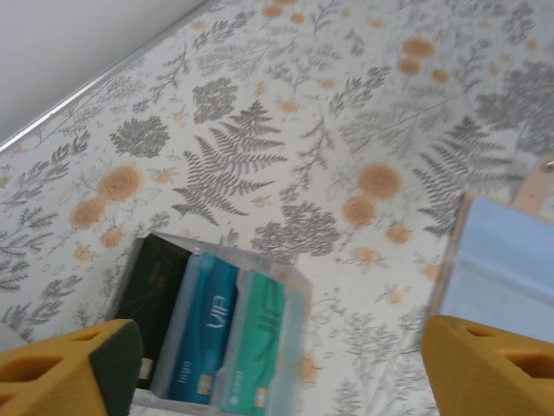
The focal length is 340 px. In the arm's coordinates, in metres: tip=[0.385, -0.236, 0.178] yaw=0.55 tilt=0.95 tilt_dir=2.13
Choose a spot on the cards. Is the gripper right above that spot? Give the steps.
Cards: at (212, 334)
Where the gripper would land: (284, 371)
Offset right in the picture ≈ -0.046 m
Offset up in the picture ≈ 0.020 m
Picture right, in the arm's axes = (cos(yaw), sin(yaw)) = (cos(0.55), sin(0.55)) = (0.853, 0.523)
Picture up, in the arm's axes = (-sin(yaw), cos(yaw)) = (-0.523, 0.853)
Move = offset right * picture right + offset up * picture up = -0.046 * (0.853, 0.523) + 0.020 * (-0.523, 0.853) = (-0.050, -0.007) m
Target = tip + move = (0.385, -0.236) + (-0.050, -0.007) = (0.335, -0.243) m
Length of the move = sqrt((-0.050)^2 + (-0.007)^2) = 0.050 m
Lined up (within 0.02 m)? 0.050 >= 0.02, so no
